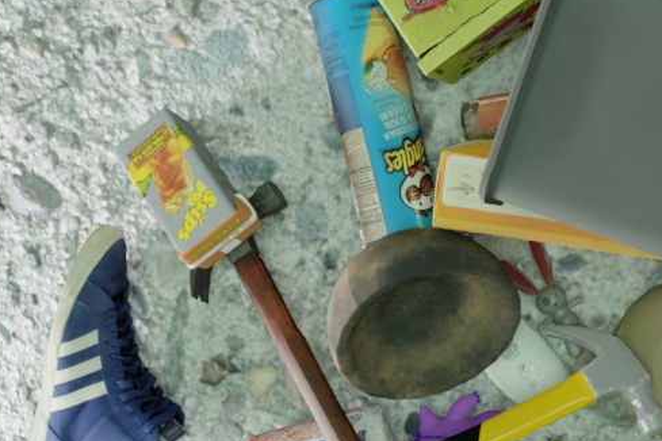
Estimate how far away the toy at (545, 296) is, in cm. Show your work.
Endpoints: (527, 243), (586, 362)
True size ≈ 11.9 cm
Size in pixels = √((586 - 527)² + (362 - 243)²) = 133 px
Focal length ≈ 1240 px
Distance from the camera = focal length × true size / size in pixels = 1240 × 11.9 / 133 = 110.9 cm
